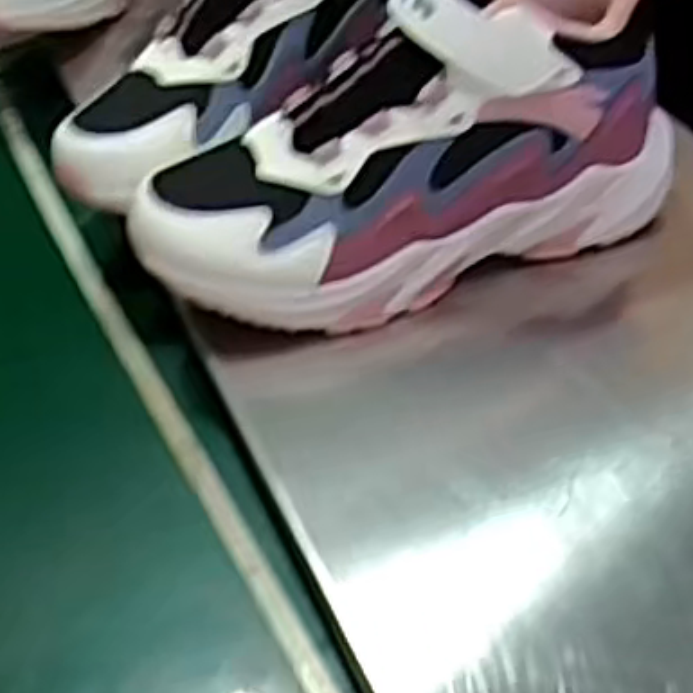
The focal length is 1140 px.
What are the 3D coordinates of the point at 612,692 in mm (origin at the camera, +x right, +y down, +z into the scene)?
(93, 121, 395)

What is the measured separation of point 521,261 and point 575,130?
0.07 m

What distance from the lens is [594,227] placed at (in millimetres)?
552

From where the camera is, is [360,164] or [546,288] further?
[546,288]

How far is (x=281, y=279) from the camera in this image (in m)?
0.52

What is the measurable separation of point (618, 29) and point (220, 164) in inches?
7.29

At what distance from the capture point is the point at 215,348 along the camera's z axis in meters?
0.53

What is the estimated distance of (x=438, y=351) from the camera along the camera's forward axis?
553mm

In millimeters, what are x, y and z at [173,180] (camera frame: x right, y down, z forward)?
(-80, -76, 527)

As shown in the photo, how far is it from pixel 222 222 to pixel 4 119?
311mm

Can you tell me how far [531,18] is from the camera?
1.594ft

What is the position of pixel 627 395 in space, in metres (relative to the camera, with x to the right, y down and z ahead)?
(0.138, 0.024, 0.563)

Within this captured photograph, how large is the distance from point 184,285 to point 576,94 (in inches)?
7.70

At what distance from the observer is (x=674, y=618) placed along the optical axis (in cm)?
41.3

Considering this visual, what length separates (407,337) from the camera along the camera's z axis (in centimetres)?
54.6

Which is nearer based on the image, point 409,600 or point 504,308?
point 409,600

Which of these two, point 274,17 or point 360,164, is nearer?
point 360,164

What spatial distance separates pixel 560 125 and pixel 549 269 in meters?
0.08

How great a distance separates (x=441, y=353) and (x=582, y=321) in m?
0.07

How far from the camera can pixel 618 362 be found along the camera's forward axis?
1.857ft

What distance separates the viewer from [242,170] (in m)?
0.52
